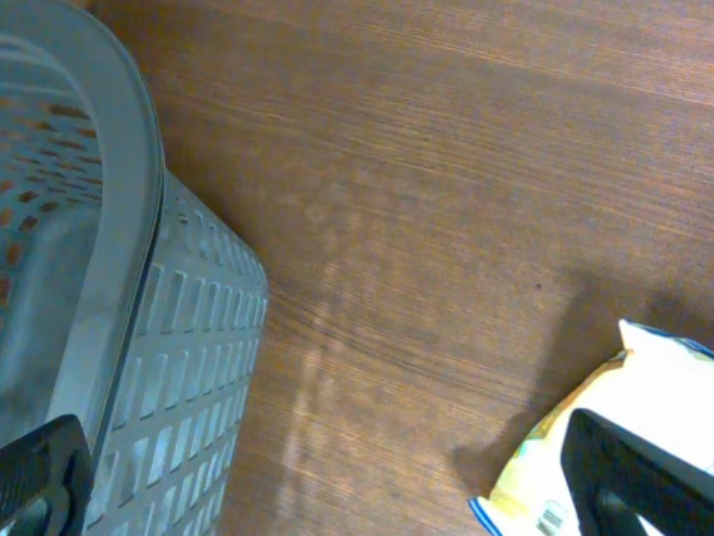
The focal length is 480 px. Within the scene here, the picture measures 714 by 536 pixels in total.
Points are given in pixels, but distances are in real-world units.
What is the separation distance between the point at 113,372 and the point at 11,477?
0.080 m

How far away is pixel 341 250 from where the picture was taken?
414mm

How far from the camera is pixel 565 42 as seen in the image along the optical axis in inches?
16.21

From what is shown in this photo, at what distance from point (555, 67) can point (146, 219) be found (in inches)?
14.96

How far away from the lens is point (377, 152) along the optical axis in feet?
1.382

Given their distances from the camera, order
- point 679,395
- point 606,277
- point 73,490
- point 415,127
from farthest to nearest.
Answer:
point 415,127, point 606,277, point 679,395, point 73,490

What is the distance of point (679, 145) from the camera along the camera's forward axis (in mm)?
389

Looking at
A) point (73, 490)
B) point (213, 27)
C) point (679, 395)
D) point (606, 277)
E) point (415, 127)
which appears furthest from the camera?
point (213, 27)

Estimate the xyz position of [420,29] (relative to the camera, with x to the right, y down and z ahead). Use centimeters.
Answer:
(5.6, -21.2, 43.2)

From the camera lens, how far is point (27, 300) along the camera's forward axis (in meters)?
0.421

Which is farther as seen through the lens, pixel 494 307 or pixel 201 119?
pixel 201 119

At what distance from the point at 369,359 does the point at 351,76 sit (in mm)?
250

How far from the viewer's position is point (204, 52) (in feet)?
1.508

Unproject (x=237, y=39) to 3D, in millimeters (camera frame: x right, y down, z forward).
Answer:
(-115, -219, 456)

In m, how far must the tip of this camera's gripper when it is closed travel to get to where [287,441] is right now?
0.327

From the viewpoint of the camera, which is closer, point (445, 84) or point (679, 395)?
point (679, 395)

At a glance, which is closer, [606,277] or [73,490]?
[73,490]

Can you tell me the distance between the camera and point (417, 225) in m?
0.408

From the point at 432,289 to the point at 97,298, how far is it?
0.948ft

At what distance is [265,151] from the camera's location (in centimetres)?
43.6

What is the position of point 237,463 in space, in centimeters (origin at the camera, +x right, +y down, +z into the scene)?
(-10.2, 16.5, 40.1)

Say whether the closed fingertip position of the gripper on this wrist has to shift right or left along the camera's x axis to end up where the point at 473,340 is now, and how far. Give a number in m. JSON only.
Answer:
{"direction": "right", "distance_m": 0.098}

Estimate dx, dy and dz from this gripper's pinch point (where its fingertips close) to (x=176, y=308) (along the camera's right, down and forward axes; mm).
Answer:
(-74, -16, 115)

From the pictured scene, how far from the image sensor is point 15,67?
0.188 m

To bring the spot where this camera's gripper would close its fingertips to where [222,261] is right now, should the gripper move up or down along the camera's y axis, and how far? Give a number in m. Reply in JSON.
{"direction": "up", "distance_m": 0.038}

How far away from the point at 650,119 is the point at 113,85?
39.8cm

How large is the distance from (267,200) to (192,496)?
0.244 m
